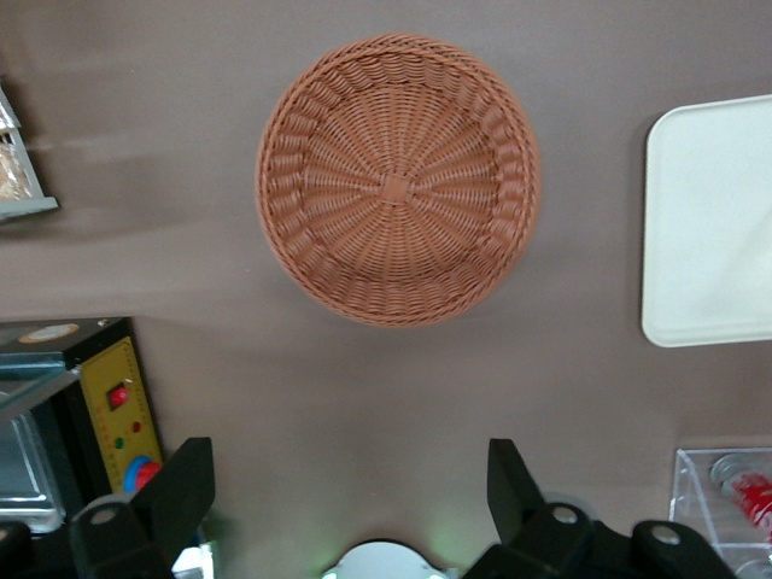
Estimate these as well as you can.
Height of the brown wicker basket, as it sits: 6.0 centimetres
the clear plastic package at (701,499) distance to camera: 59.8 centimetres
